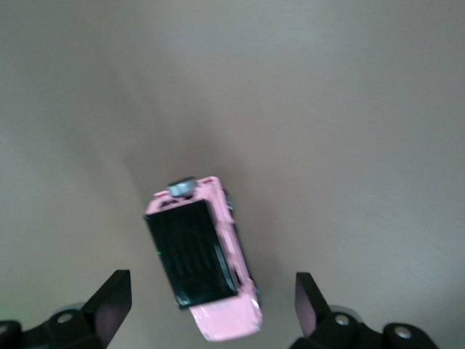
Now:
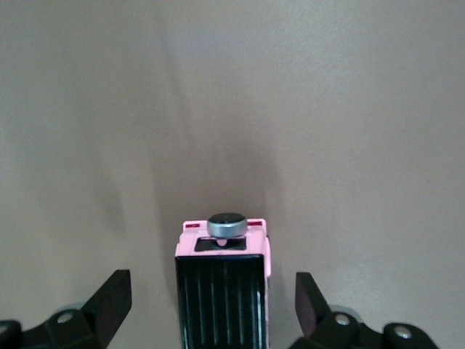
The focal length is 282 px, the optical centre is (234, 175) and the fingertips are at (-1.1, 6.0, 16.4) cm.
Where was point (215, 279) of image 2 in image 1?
[177, 225]
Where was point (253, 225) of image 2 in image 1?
[205, 183]
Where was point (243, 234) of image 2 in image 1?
[195, 189]
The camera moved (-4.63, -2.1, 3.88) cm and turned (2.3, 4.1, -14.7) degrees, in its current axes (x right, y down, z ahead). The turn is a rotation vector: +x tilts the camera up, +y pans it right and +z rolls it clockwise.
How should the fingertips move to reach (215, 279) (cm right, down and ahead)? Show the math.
In image 1: (177, 225)
Lens distortion: small
With the camera's turn undone = (177, 225) rotated by (-2.3, -4.1, 14.7) degrees = (143, 219)
Disparity in x = 143 - 215 = -72 px
Pixels from centre = 143 - 234 = -91 px
Depth = (focal length · move right - pixels from centre · move ahead) / disparity = (282 · (-4.63) - (-91) · 3.88) / (-72) = (-1305.66 - (-353.08)) / (-72) = -952.58 / (-72) = 13.2 cm
Right of the camera = (x - centre x) · depth / focal length = (215 - 234) · 13.2 / 282 = -0.9 cm
Down from the camera = (y - centre y) · depth / focal length = (279 - 175) · 13.2 / 282 = 4.9 cm
Offset = (right, down, depth) - fingertips = (-0.9, 4.9, 13.2) - (-1.1, 6.0, 16.4) = (0.2, -1.1, -3.2) cm
Between the fingers? maybe
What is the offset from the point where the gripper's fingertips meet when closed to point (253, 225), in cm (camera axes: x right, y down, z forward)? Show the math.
In image 1: (205, 183)
Lens distortion: small
With the camera's turn undone = (205, 183) rotated by (-2.3, -4.1, 14.7) degrees = (182, 184)
Disparity in x = 182 - 253 = -71 px
Pixels from centre = 182 - 234 = -52 px
Depth = (focal length · move right - pixels from centre · move ahead) / disparity = (282 · (-4.63) - (-52) · 3.88) / (-71) = (-1305.66 - (-201.76)) / (-71) = -1103.9 / (-71) = 15.5 cm
Right of the camera = (x - centre x) · depth / focal length = (253 - 234) · 15.5 / 282 = 1.0 cm
Down from the camera = (y - centre y) · depth / focal length = (225 - 175) · 15.5 / 282 = 2.7 cm
Offset = (right, down, depth) - fingertips = (1.0, 2.7, 15.5) - (-1.1, 6.0, 16.4) = (2.1, -3.3, -0.9) cm
Between the fingers? no
